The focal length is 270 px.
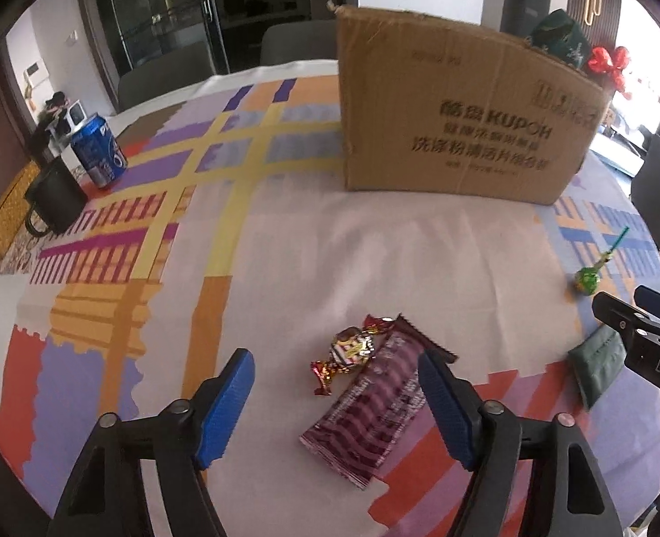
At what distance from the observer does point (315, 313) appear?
0.172 m

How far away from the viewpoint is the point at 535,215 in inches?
8.36

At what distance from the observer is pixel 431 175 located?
207mm

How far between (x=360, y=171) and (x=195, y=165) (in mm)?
203

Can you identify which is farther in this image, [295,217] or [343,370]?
[295,217]

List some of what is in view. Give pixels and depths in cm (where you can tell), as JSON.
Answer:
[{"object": "gold-red wrapped candy", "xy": [350, 350], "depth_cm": 14.2}, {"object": "cardboard box", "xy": [463, 108], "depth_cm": 14.9}, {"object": "yellow box", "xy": [9, 215]}, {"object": "maroon snack packet", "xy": [374, 406], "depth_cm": 13.2}, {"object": "black mug", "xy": [56, 197]}, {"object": "blue Pepsi can", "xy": [99, 150]}]

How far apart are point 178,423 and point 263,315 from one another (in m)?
0.112

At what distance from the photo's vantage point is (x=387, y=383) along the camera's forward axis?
0.454 ft

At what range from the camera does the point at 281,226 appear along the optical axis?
0.704 ft

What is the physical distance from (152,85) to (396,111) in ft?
2.813

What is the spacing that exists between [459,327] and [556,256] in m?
0.134

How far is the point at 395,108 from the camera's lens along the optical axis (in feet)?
0.517

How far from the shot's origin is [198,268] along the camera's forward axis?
7.79 inches

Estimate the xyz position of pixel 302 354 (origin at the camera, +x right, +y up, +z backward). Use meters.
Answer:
(-0.017, -0.051, -0.158)

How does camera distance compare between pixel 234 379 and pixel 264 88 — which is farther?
pixel 264 88

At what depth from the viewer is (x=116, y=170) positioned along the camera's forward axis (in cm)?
28.5

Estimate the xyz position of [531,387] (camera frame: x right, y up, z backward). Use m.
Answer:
(0.133, -0.077, -0.131)

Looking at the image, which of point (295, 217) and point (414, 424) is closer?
point (414, 424)
